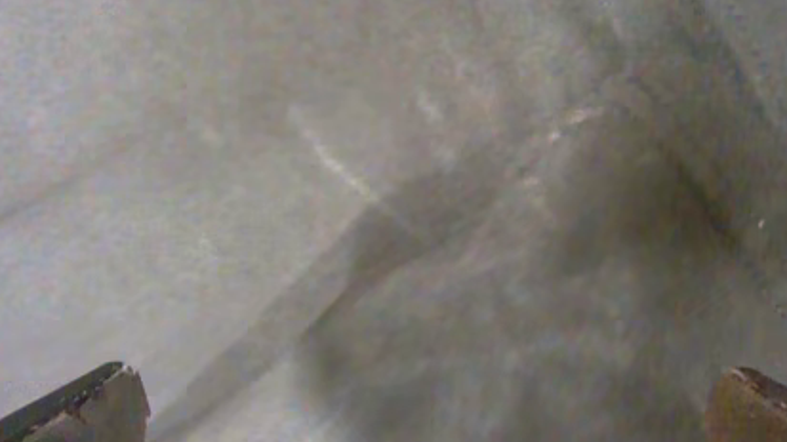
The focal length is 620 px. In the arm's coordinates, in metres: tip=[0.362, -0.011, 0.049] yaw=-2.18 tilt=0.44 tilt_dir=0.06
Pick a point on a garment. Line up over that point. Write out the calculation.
Garment: pixel (340, 124)
Spot straight below the gripper: (495, 292)
Offset right in the picture ≈ -0.042 m
Offset up in the picture ≈ 0.041 m
Picture right, in the arm's axes = (cos(yaw), sin(yaw)) = (cos(-2.18), sin(-2.18)) = (-0.572, -0.820)
Picture up, in the arm's axes = (-sin(yaw), cos(yaw)) = (0.820, -0.572)
Move = offset right × picture right + offset up × picture up = -0.042 × (-0.572, -0.820) + 0.041 × (0.820, -0.572) = (0.058, 0.011) m
Target = tip + move = (0.362, -0.011) + (0.058, 0.011) = (0.420, 0.000) m
Length of the move = √(0.058² + 0.011²) = 0.059 m
Already lined up (within 0.02 m)? 0.059 ≥ 0.02, so no
